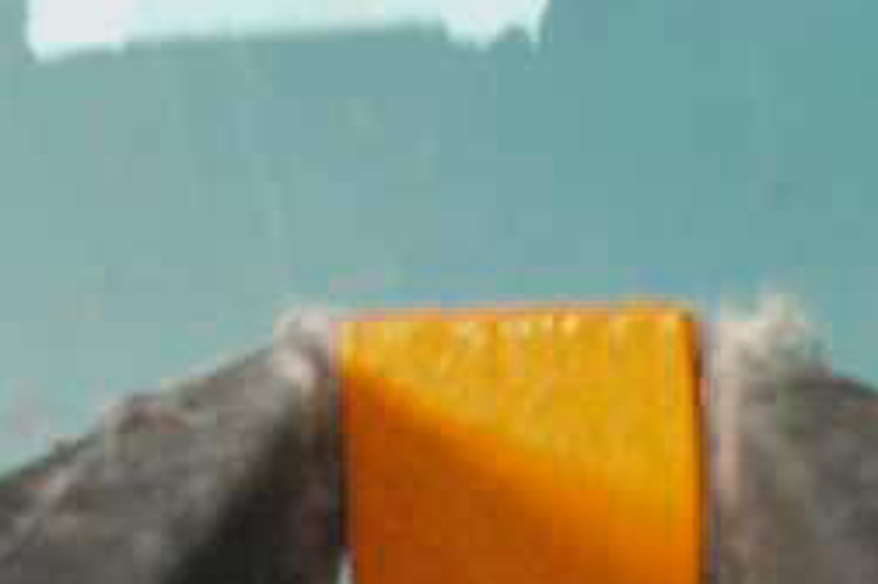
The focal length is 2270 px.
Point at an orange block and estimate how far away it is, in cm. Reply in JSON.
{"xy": [522, 491], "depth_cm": 14.1}
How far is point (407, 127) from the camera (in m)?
0.289
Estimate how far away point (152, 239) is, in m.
0.289
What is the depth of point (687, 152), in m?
0.291
